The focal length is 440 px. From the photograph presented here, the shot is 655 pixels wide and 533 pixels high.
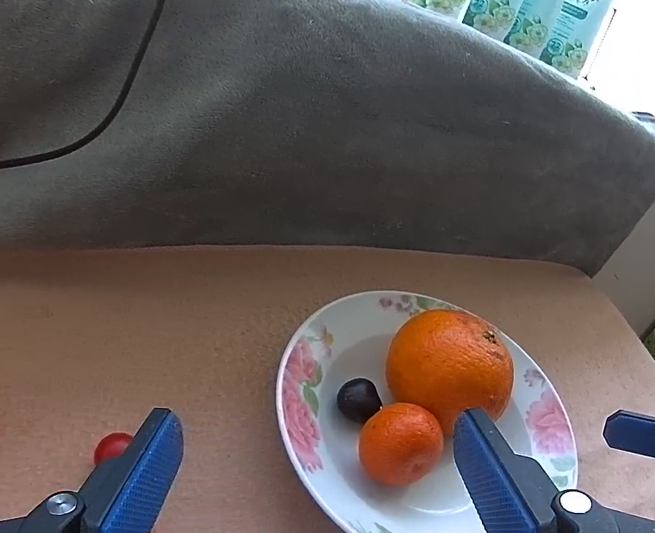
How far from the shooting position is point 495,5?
0.380 m

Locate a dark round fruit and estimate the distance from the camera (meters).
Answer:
[360, 400], 0.209 meters

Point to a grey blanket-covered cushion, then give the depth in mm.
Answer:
[256, 109], 213 mm

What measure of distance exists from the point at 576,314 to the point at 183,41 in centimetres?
38.1

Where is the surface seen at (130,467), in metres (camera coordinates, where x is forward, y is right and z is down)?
(0.077, -0.041, 0.041)

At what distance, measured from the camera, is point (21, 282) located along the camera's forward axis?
21.7 centimetres

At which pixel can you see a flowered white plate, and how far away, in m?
(302, 395), 0.198 m

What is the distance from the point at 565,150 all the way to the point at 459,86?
0.124 metres

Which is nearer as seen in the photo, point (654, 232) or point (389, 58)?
point (389, 58)

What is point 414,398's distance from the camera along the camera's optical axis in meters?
0.207

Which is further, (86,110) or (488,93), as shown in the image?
(488,93)

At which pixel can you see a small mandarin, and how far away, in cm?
[400,443], 17.8 cm

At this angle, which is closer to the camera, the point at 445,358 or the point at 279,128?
the point at 445,358

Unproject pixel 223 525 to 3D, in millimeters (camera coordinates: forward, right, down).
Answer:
(159, -44, 109)

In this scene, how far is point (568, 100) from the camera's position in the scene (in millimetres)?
274

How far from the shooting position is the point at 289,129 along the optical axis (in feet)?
0.747

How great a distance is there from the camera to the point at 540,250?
388 mm

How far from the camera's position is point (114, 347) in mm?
209

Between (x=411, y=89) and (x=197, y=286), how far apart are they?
17.1 cm

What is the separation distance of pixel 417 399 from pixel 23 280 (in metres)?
0.234

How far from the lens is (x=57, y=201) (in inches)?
8.13
